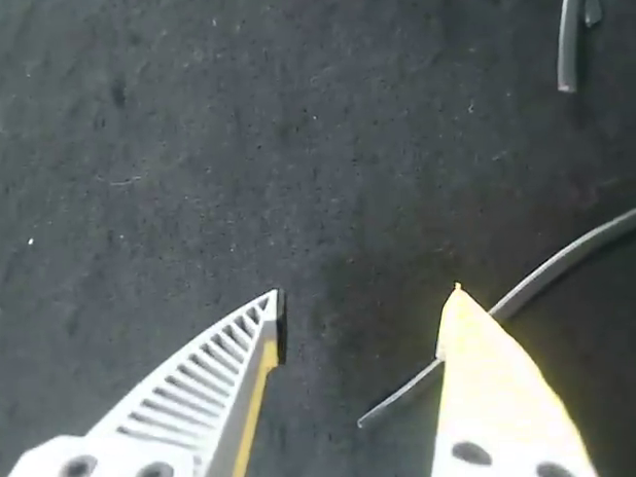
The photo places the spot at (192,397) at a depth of 3.5in.
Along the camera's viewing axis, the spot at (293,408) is 5.6in out.
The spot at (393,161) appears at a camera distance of 5.4in.
